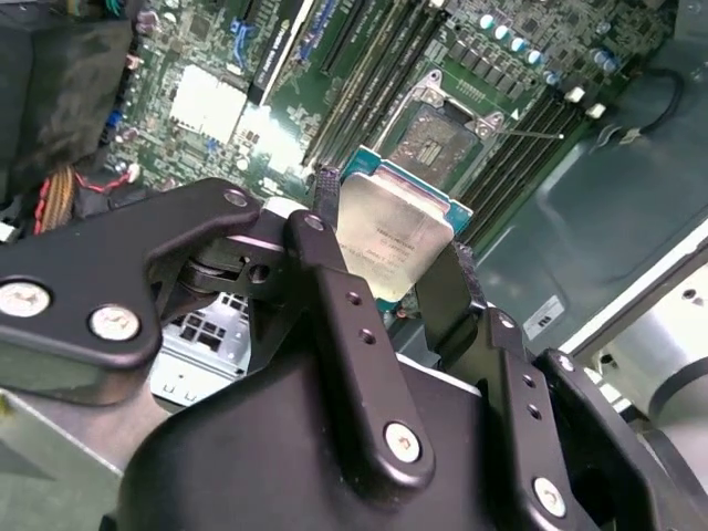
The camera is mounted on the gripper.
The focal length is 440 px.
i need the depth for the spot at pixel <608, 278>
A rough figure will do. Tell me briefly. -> Close to 244 mm.
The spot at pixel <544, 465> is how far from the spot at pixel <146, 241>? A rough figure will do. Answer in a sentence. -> My estimate is 78 mm.
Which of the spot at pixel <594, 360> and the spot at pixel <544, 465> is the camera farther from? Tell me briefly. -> Probably the spot at pixel <594, 360>.
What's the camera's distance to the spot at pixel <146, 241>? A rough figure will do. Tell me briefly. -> Around 77 mm.
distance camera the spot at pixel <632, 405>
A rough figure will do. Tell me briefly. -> Depth: 409 mm.
